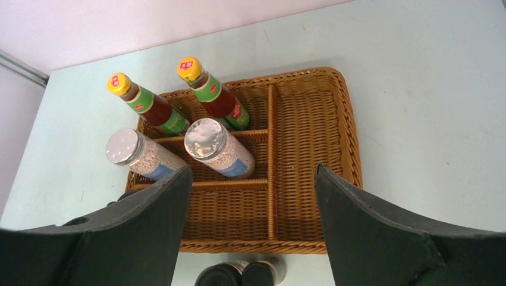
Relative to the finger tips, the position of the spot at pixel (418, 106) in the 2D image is higher.
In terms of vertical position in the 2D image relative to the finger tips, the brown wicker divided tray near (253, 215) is further down.
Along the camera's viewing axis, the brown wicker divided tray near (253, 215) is 17.3 in out.
